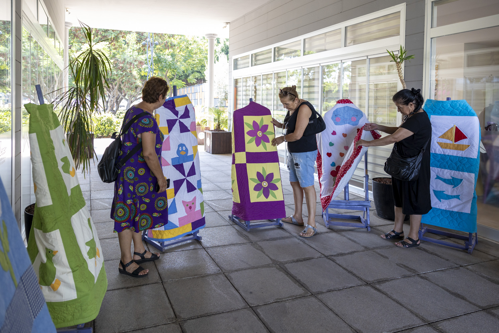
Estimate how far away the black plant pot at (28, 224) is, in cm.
277.7
